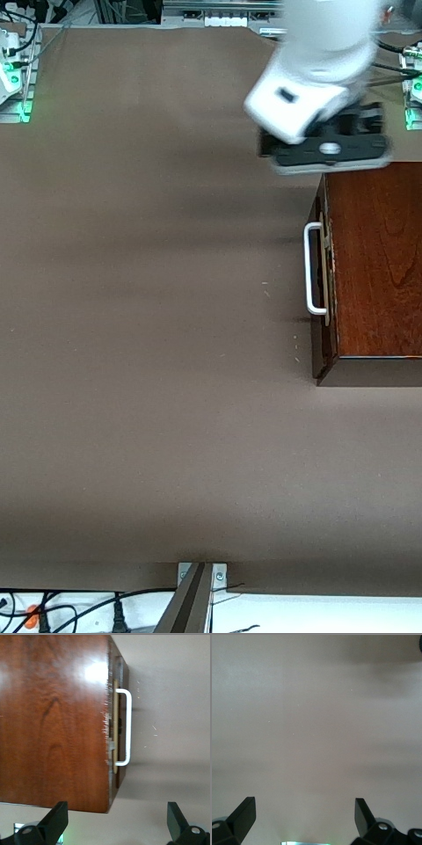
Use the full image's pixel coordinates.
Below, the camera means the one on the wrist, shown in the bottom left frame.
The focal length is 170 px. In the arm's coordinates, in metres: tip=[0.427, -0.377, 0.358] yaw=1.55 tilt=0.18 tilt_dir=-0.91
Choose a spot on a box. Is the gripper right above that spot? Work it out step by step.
Box: pixel (49, 722)
Going straight down, the gripper lands at: (141, 738)
Gap right in the image: about -0.165 m
Gap up in the image: about 0.068 m
Image right, in the arm's axes = (cos(yaw), sin(yaw)) = (cos(1.55), sin(1.55)) = (0.021, 1.000)
Image up, in the arm's axes = (-sin(yaw), cos(yaw)) = (-1.000, 0.021)
Move = gap right * image right + gap up * image up = -0.165 * (0.021, 1.000) + 0.068 * (-1.000, 0.021) = (-0.071, -0.164) m
Goal = tip + move = (0.427, -0.377) + (-0.071, -0.164) = (0.356, -0.541) m
Length of the move = sqrt((-0.071)^2 + (-0.164)^2) = 0.179 m
Lined up (within 0.02 m)? 0.179 >= 0.02, so no
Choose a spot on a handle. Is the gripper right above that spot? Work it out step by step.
Handle: pixel (128, 727)
Going straight down, the gripper lands at: (141, 738)
Gap right in the image: about -0.018 m
Gap up in the image: about 0.050 m
Image right, in the arm's axes = (cos(yaw), sin(yaw)) = (cos(1.55), sin(1.55)) = (0.021, 1.000)
Image up, in the arm's axes = (-sin(yaw), cos(yaw)) = (-1.000, 0.021)
Move = gap right * image right + gap up * image up = -0.018 * (0.021, 1.000) + 0.050 * (-1.000, 0.021) = (-0.050, -0.017) m
Goal = tip + move = (0.427, -0.377) + (-0.050, -0.017) = (0.377, -0.394) m
Length of the move = sqrt((-0.050)^2 + (-0.017)^2) = 0.053 m
Lined up (within 0.02 m)? 0.053 >= 0.02, so no
